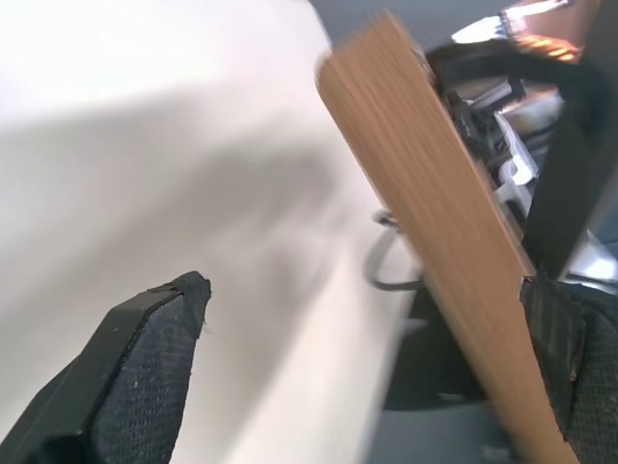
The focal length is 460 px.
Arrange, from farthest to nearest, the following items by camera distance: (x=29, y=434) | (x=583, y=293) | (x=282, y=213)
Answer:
(x=282, y=213), (x=583, y=293), (x=29, y=434)

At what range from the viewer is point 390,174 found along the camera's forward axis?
0.437 ft

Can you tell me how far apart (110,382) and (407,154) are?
0.318ft

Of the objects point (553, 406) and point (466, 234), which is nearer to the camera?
point (553, 406)

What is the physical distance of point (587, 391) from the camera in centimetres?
7.2

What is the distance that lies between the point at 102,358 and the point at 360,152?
91 millimetres

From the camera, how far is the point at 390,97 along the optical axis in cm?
12.5

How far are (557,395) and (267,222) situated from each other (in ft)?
0.744

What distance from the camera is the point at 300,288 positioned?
0.298 metres

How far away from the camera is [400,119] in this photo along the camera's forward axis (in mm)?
126

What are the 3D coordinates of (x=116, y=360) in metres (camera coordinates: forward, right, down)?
(0.065, -0.027, 0.018)

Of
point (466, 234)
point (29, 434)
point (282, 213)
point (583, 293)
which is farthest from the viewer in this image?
point (282, 213)

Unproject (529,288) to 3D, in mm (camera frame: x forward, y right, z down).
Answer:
(97, 48, 12)

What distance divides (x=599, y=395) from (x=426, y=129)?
3.15 inches

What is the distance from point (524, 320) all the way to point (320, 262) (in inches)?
8.18

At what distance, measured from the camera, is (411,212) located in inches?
5.33

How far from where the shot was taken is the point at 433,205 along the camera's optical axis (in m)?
0.133

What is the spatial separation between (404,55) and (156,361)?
0.097m

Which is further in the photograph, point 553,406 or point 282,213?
point 282,213

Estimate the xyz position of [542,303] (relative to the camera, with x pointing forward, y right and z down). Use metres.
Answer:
(0.090, 0.047, 0.014)

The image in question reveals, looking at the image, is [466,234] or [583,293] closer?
[583,293]

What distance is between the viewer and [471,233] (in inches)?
5.19

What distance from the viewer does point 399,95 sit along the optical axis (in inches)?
4.90
